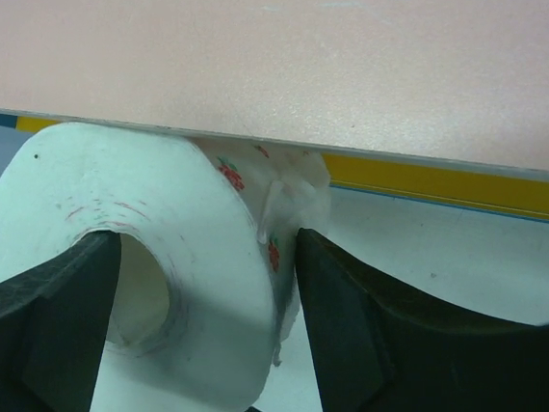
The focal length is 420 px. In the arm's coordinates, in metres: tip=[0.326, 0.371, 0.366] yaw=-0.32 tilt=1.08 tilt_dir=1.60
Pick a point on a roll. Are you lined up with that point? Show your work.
Roll: at (207, 202)
Going straight down, the gripper lands at: (388, 226)
Offset right in the picture ≈ 0.019 m (measured parallel to the ground, though from here the point appears left of the landing spot)
Offset up in the picture ≈ 0.009 m
Picture right, in the arm's axes = (cos(yaw), sin(yaw)) = (cos(-0.32), sin(-0.32)) = (0.949, -0.315)
Picture up, in the arm's axes = (-sin(yaw), cos(yaw)) = (0.315, 0.949)
Move = offset right * picture right + offset up * picture up = 0.019 * (0.949, -0.315) + 0.009 * (0.315, 0.949) = (0.021, 0.003) m
Target = tip + move = (0.326, 0.371) + (0.021, 0.003) = (0.347, 0.374) m
Length of the move = sqrt(0.021^2 + 0.003^2) = 0.021 m
Lined up (within 0.02 m)? 0.021 >= 0.02, so no
